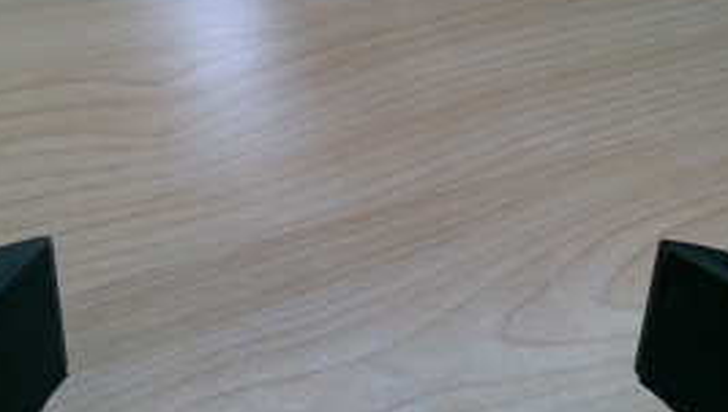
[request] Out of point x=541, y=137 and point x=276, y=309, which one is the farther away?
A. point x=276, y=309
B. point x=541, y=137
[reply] B
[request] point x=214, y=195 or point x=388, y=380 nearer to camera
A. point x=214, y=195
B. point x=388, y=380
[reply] B
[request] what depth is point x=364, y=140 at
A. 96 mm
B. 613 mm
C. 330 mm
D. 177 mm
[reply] D
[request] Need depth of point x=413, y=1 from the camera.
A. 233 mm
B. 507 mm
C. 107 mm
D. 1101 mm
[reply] A
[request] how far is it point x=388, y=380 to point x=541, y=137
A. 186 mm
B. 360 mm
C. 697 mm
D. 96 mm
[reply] D
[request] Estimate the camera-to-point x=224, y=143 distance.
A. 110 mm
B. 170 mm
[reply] B
